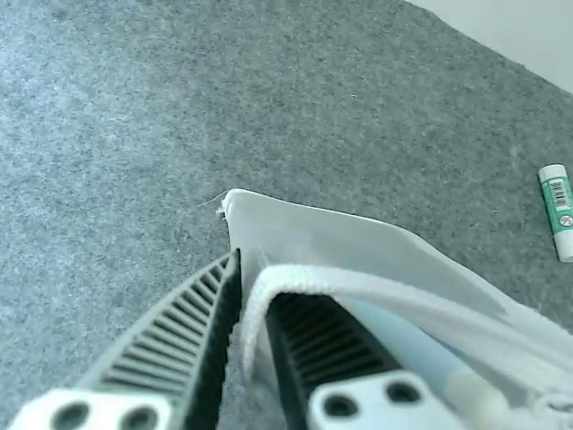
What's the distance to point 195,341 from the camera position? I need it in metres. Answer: 0.096 metres
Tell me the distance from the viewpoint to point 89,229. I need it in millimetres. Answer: 301 millimetres
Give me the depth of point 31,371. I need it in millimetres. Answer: 253 millimetres
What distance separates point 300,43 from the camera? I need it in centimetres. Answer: 41.6 centimetres
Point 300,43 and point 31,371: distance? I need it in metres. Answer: 0.363 metres
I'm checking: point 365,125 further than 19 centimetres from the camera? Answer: Yes
